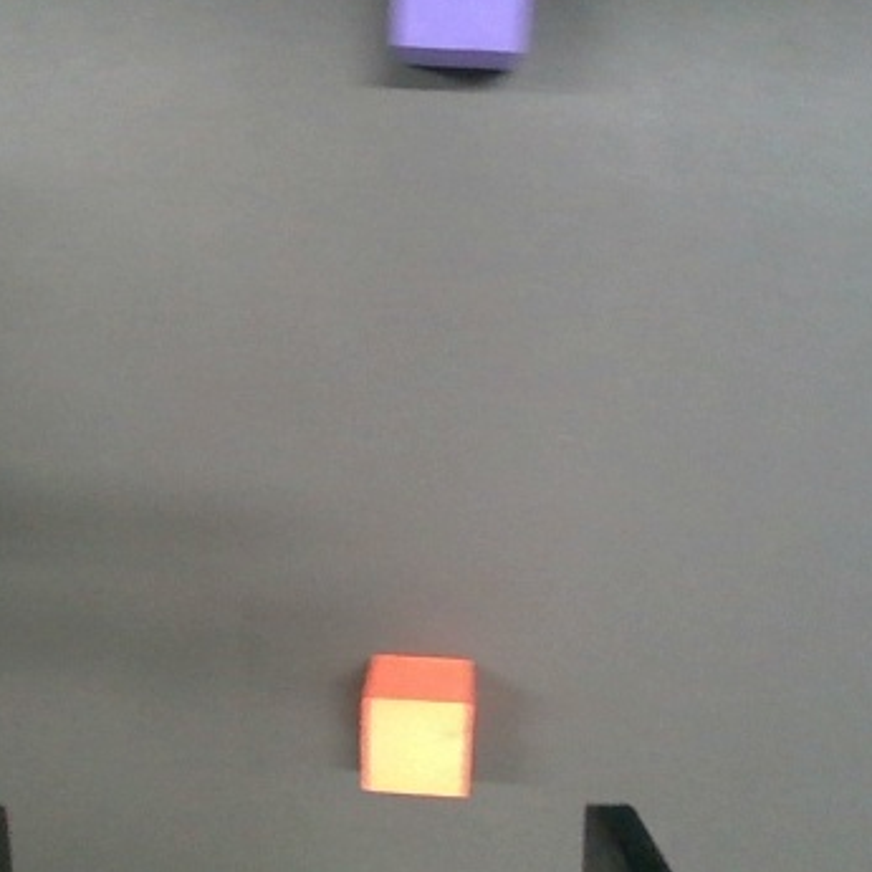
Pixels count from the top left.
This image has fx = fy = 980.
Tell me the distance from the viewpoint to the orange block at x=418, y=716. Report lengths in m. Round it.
0.57m.
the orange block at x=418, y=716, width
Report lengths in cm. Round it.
7cm.
